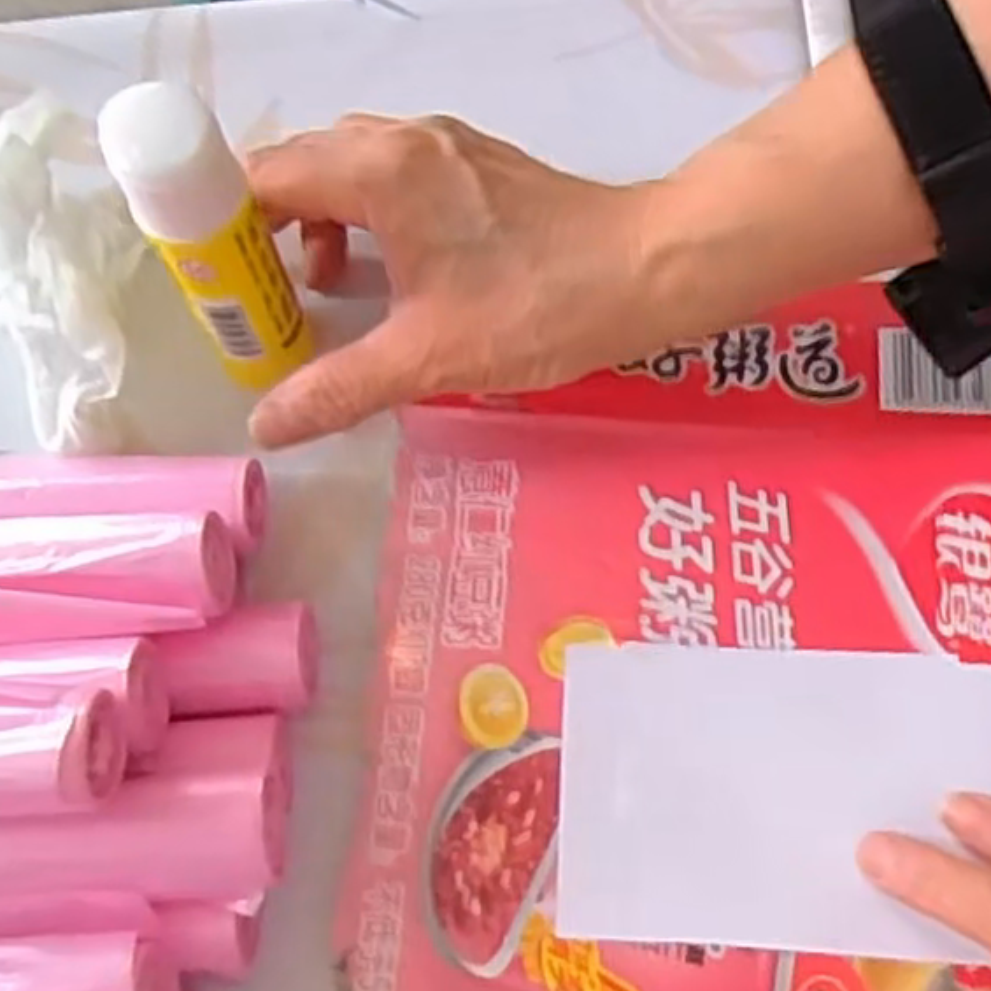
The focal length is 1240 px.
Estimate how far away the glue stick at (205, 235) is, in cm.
32.7
